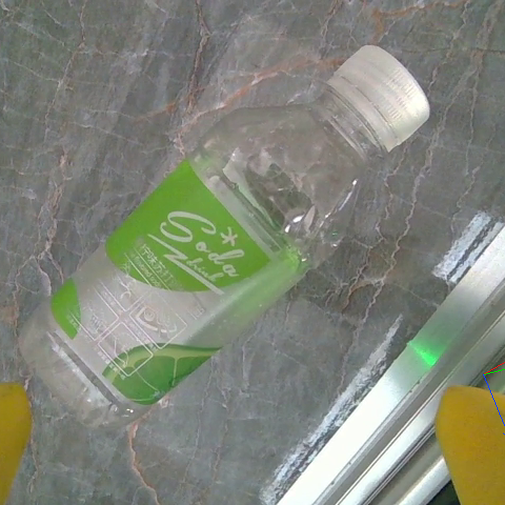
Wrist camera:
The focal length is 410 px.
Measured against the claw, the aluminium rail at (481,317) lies right.
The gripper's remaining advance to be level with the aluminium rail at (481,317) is 6.9 centimetres.
